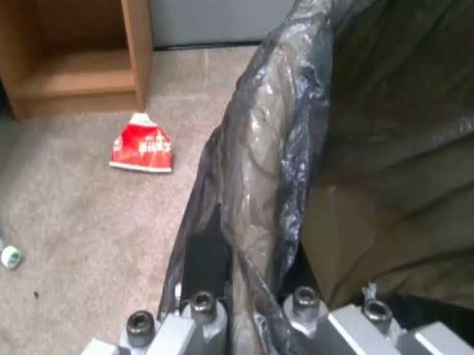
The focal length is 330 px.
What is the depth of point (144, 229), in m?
0.735
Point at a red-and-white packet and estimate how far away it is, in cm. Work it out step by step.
Location: (143, 144)
Endpoints: (116, 139), (170, 145)
Span in pixels = √((170 − 116)² + (145 − 139)²) = 54 px
Real span ≈ 14.6 cm
Depth = focal length × real span ÷ span in pixels = 330 × 14.6 ÷ 54 = 89.2 cm
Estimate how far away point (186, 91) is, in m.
1.067
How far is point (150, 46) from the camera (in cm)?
118.1
